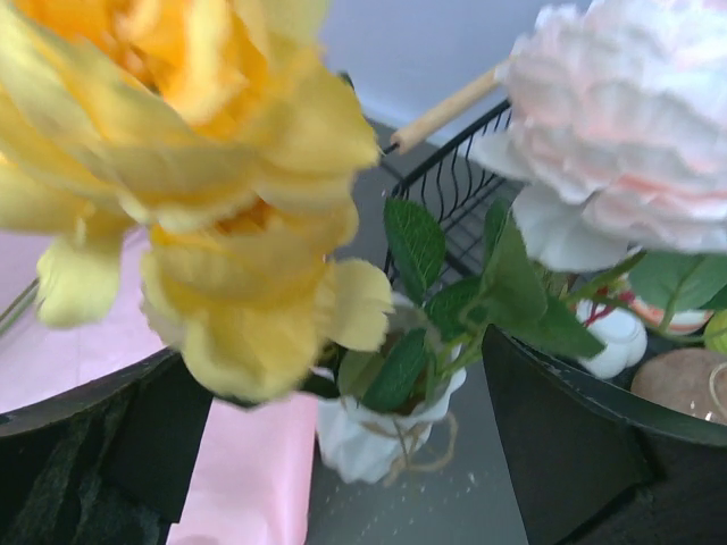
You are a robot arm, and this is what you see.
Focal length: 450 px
### Estimate depth: the spot at pixel [500, 137]. I need it in cm.
About 11.3 centimeters.

### Estimate depth: the vase near [366, 443]. I need it in cm.
About 24.3 centimeters.

### Estimate depth: the spot at pixel [554, 209]. I need it in cm.
About 10.6 centimeters.

### Estimate depth: the spot at pixel [147, 444]. I need it in cm.
About 9.7 centimeters.

### Estimate depth: the spot at pixel [704, 185]. I need it in cm.
About 8.1 centimeters.

### Estimate depth: the spot at pixel [471, 50]. I need it in cm.
About 54.4 centimeters.

### camera distance: the spot at pixel [432, 313] less than the spot at pixel [607, 433]? Return a boolean.
False

